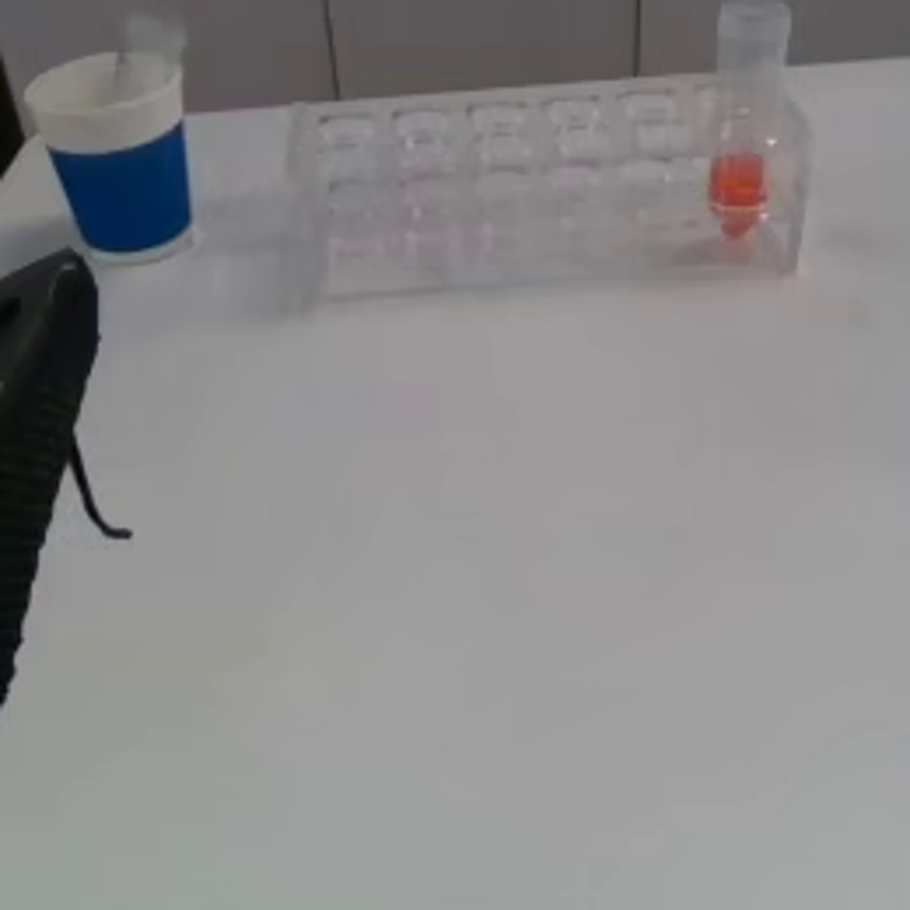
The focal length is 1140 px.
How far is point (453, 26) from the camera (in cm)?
144.3
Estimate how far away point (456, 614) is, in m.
0.388
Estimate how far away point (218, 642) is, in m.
0.386
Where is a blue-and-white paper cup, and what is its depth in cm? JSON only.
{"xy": [110, 117], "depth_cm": 53.8}
